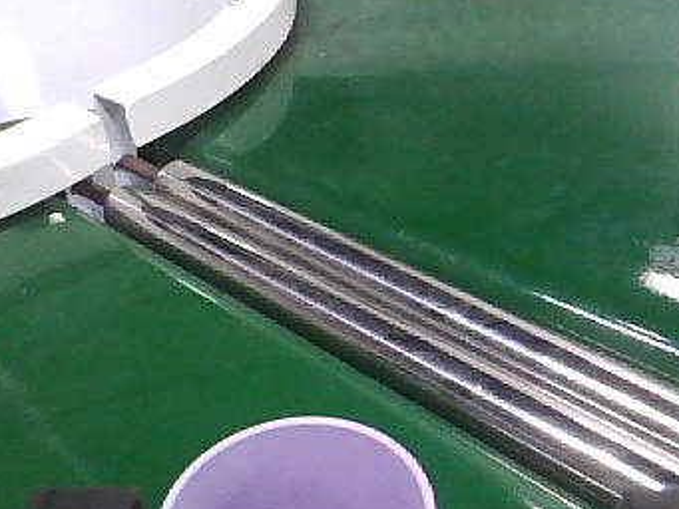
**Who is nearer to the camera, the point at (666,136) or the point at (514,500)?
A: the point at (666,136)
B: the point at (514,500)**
B: the point at (514,500)

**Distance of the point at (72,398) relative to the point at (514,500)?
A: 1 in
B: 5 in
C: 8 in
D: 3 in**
C: 8 in

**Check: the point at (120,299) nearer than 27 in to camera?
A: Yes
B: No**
A: Yes

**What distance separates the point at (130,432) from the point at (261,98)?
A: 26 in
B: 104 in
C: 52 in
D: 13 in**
D: 13 in

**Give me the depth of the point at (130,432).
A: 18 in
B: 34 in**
A: 18 in

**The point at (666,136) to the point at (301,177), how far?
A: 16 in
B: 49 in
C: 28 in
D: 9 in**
D: 9 in

